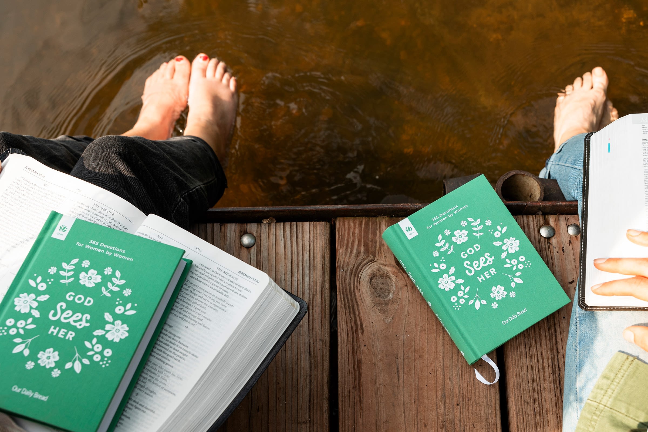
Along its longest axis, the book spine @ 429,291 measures 6.9 inches.
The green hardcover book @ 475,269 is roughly 5.2 inches across.
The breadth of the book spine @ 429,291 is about 0.8 inches.
